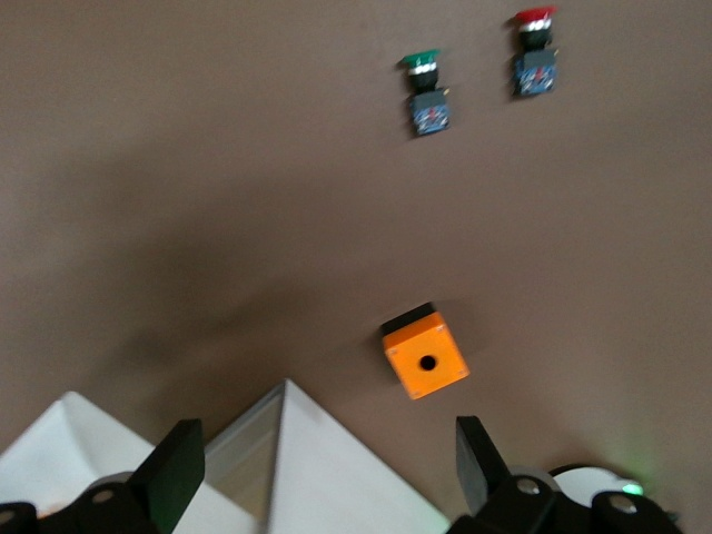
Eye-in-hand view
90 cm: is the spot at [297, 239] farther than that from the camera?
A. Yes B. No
B

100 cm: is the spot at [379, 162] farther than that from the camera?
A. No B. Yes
A

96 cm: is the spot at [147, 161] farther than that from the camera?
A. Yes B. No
B

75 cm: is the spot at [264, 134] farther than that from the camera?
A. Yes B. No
B

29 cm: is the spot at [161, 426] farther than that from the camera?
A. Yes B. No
A

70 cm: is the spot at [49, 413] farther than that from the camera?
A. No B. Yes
A

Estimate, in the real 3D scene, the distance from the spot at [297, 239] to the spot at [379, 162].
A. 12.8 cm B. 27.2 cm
A

